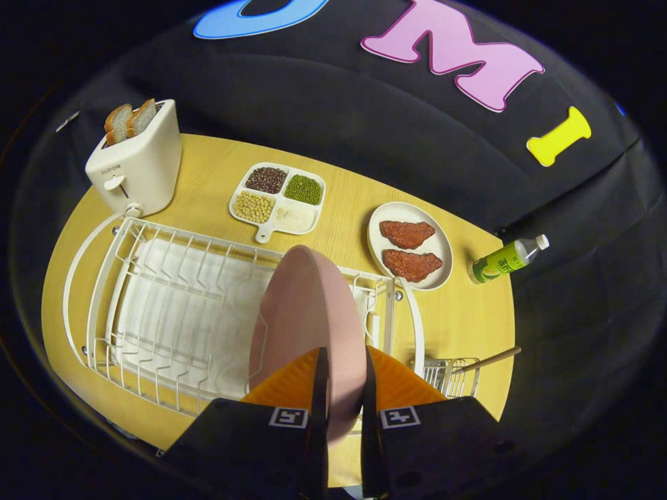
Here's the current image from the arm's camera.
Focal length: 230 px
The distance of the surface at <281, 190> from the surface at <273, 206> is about 4.4 centimetres.
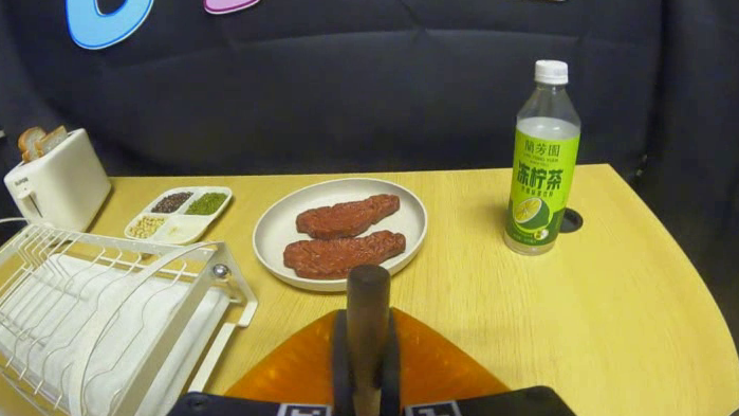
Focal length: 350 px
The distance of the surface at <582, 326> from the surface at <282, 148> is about 56.5 centimetres.
